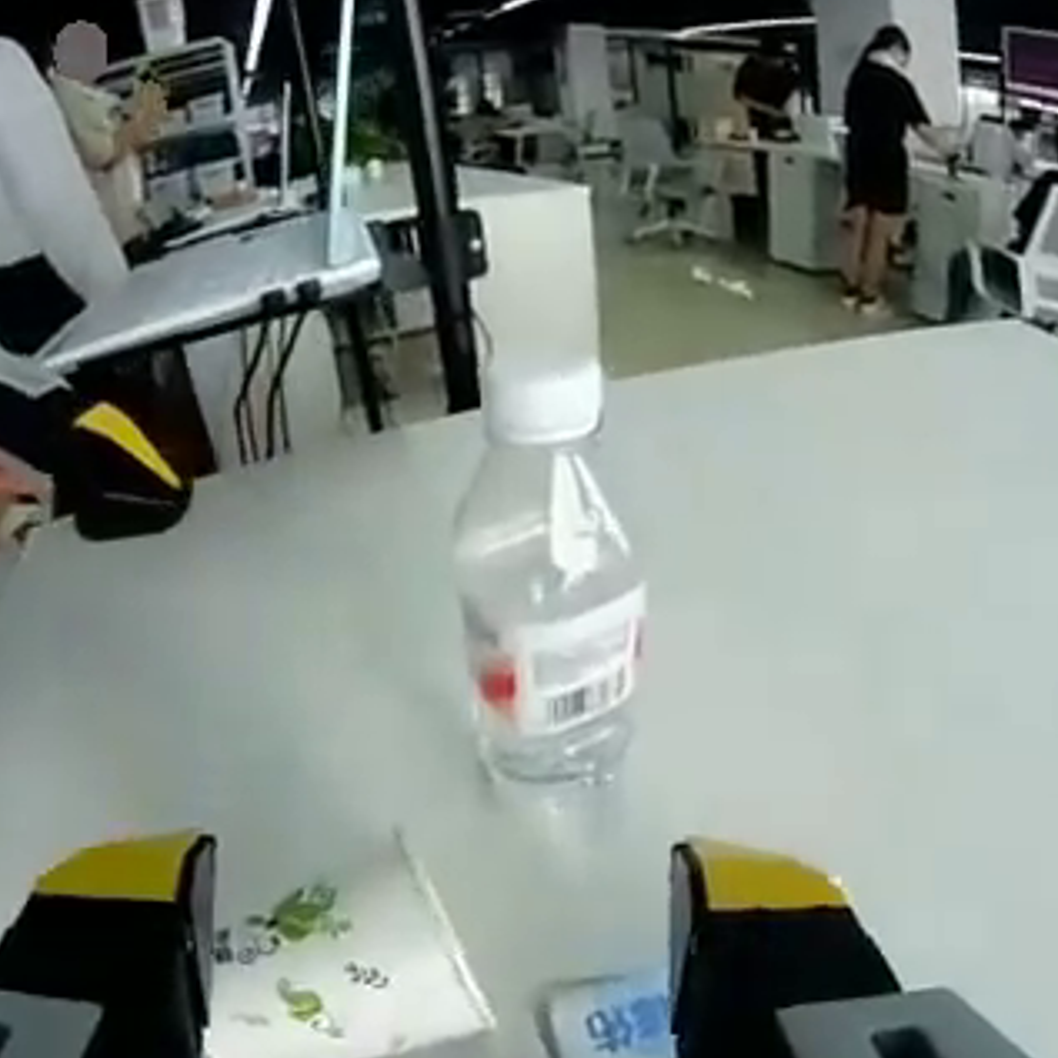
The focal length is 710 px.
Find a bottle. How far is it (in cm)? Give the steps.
Pixel: (552, 592)
Edges: (458, 585), (637, 563)
Span in the image = √((637 − 458)² + (585 − 563)²) = 180 px
True span ≈ 5.3 cm
Depth = focal length × true span ÷ span in the image = 710 × 5.3 ÷ 180 = 20.9 cm
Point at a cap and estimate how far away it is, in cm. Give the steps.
Pixel: (539, 402)
Edges: (488, 402), (602, 402)
Span in the image = 602 − 488 = 114 px
True span ≈ 2.9 cm
Depth = focal length × true span ÷ span in the image = 710 × 2.9 ÷ 114 = 18.1 cm
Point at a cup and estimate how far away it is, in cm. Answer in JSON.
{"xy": [338, 976], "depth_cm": 16.1}
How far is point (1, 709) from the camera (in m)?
0.345
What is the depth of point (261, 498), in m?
0.501
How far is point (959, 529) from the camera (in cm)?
36.5
